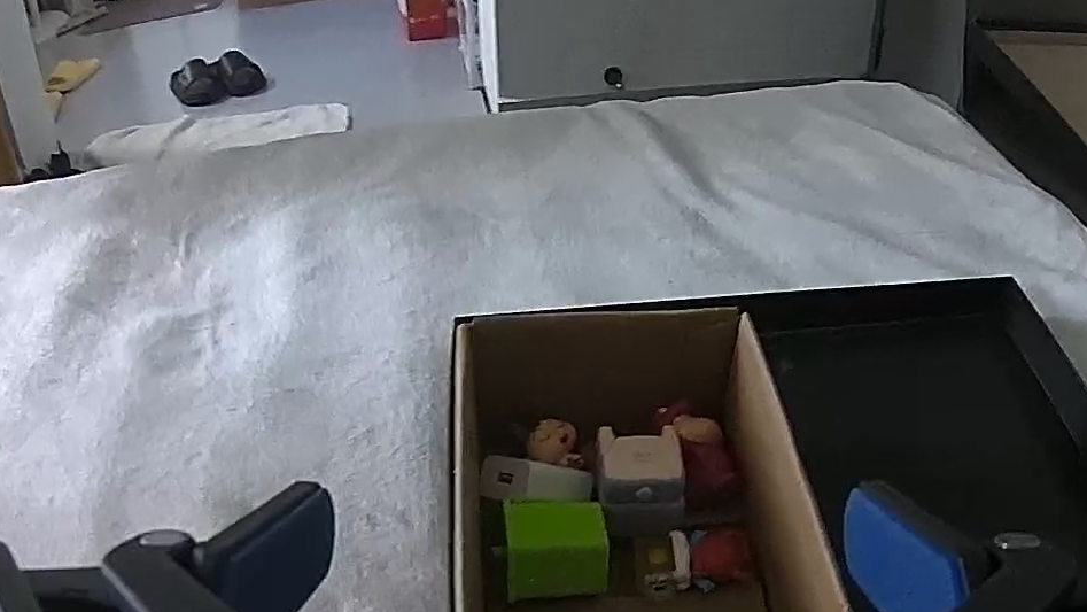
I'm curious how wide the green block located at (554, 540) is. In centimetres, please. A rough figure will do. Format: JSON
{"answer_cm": 5}
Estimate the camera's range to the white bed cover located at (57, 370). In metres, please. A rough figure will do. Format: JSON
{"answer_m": 0.57}
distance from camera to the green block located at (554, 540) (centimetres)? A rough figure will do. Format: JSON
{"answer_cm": 39}
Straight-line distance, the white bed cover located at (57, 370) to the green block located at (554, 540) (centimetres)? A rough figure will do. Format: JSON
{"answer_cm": 44}
